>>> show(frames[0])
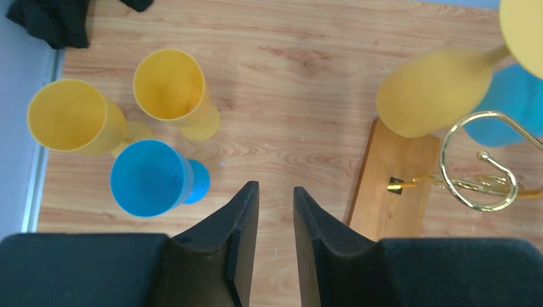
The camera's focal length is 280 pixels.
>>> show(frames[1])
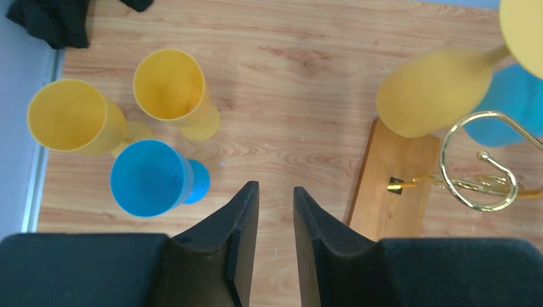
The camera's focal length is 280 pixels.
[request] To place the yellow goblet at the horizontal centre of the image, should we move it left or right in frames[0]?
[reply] Right.
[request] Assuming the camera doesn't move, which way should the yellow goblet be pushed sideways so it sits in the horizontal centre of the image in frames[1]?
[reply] Right.
